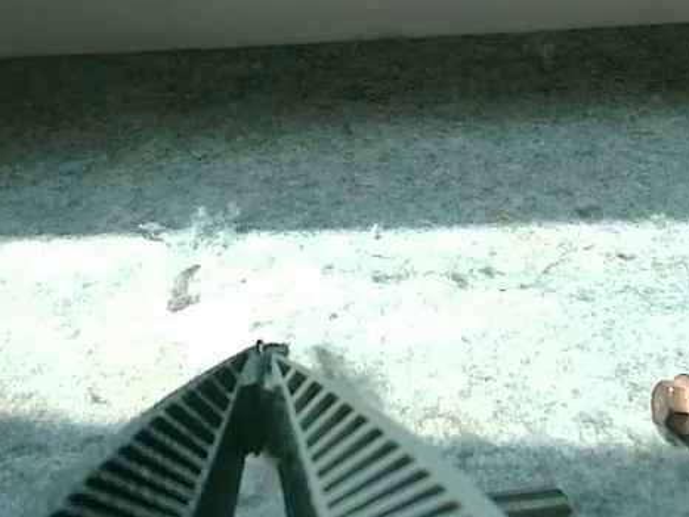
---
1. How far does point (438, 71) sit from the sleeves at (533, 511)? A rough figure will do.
28cm
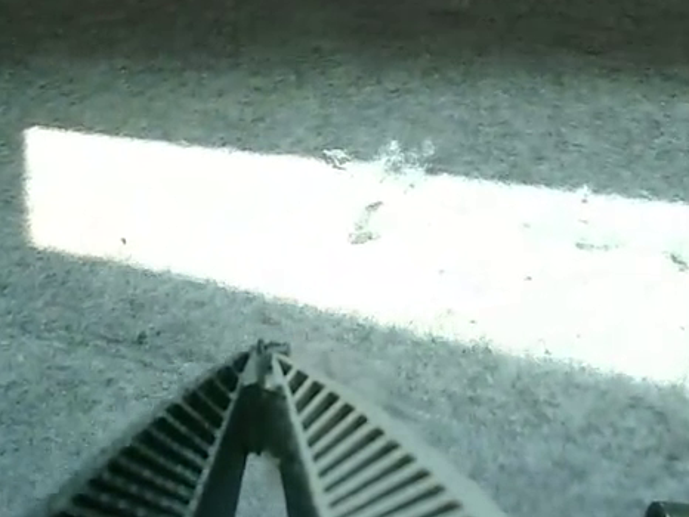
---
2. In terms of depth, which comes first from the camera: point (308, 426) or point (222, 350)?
point (308, 426)
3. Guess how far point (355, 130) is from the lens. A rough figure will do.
32cm
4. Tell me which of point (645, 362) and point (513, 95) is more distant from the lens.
point (513, 95)
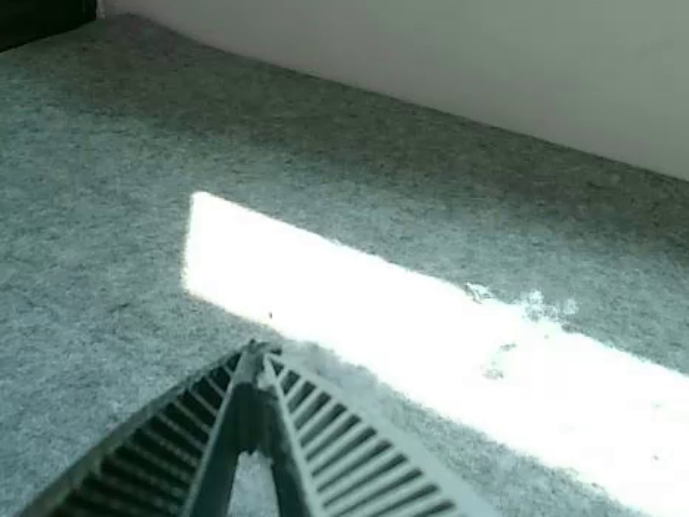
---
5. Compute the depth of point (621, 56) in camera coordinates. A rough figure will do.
42cm
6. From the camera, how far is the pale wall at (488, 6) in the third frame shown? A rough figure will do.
43cm
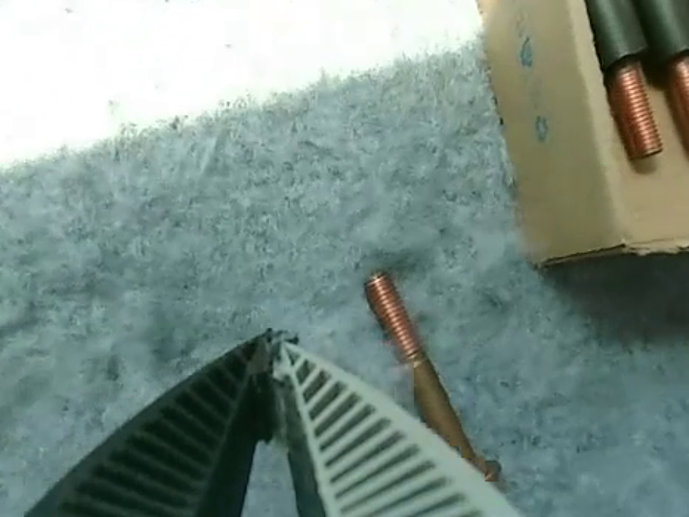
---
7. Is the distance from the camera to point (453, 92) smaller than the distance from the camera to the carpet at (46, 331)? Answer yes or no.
no
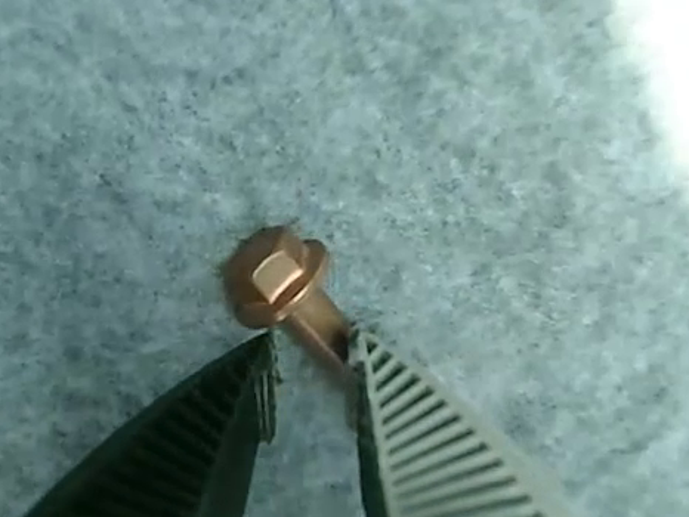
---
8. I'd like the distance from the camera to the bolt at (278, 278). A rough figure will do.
12cm
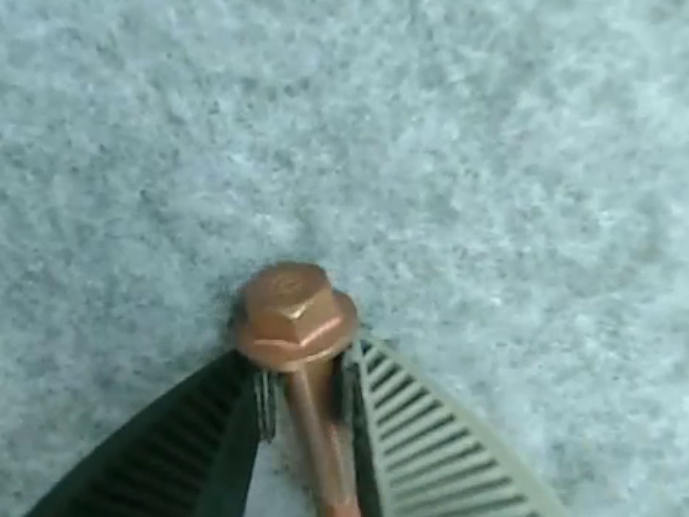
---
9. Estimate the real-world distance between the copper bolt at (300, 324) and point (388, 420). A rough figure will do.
2cm
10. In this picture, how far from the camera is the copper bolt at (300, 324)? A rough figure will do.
11cm
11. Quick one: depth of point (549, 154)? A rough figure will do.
11cm
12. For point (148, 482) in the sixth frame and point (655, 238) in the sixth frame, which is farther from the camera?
point (655, 238) in the sixth frame
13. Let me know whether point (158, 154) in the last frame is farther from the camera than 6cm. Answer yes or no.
yes
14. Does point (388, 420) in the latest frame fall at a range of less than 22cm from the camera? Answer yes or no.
yes
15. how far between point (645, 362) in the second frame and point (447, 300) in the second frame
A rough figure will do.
7cm
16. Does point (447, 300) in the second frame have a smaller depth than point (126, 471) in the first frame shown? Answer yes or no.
no
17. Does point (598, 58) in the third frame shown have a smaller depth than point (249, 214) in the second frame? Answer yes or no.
no
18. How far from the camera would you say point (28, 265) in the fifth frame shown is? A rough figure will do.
12cm
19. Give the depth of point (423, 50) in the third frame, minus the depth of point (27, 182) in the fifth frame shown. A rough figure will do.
35cm
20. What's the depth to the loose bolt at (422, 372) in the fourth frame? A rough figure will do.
20cm
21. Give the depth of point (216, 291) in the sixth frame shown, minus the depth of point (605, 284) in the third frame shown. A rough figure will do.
-23cm
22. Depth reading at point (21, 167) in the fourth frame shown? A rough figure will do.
20cm
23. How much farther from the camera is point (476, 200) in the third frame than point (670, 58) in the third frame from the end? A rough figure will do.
17cm
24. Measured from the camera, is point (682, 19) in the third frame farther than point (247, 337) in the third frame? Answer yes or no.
yes
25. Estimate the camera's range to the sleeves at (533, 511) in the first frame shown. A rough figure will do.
20cm
